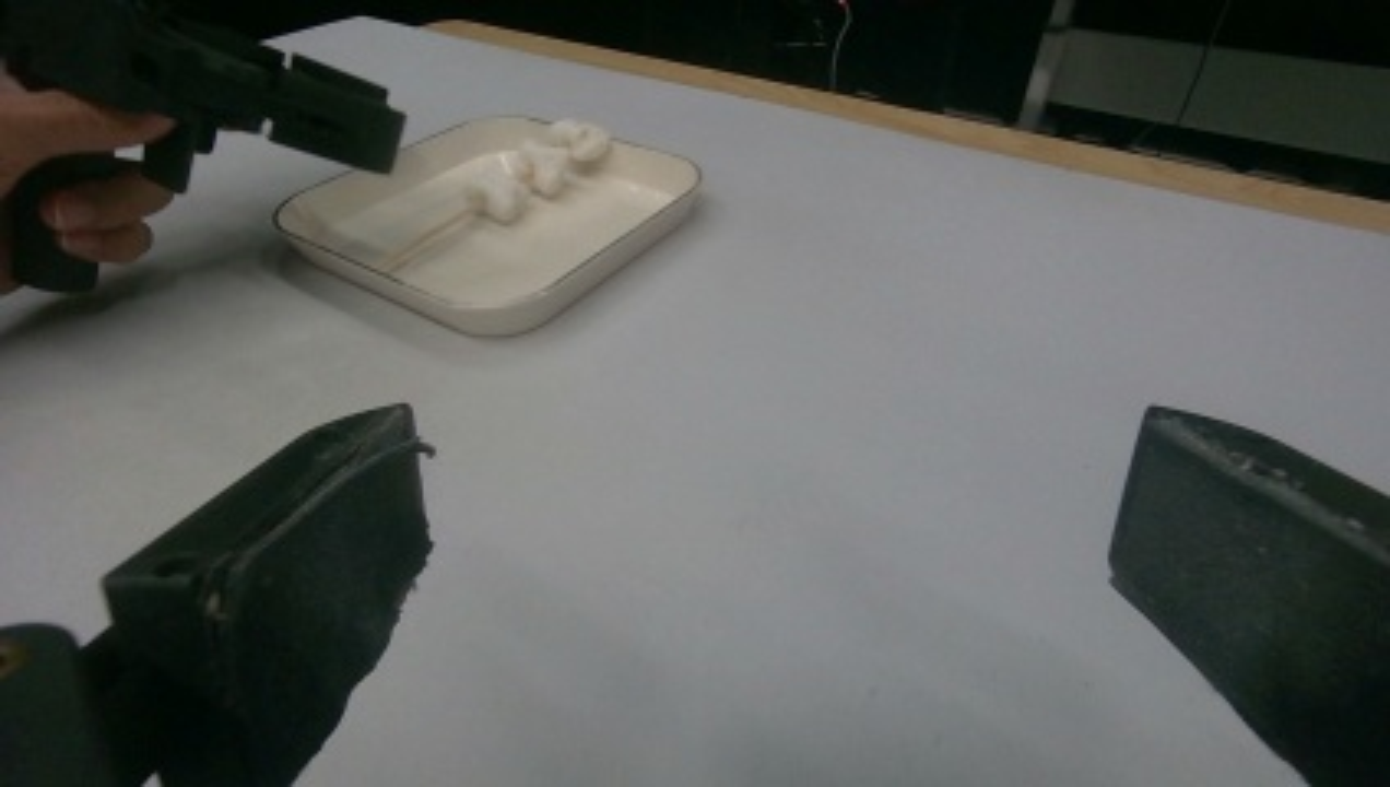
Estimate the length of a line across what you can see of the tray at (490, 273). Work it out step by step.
Actual span ≈ 15.5 cm
Opposite edges: (359, 284), (667, 154)
Span in the image = √((667 - 359)² + (284 - 154)²) = 334 px
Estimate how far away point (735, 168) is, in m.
0.38
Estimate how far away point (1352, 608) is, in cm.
6.1
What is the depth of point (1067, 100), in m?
1.53
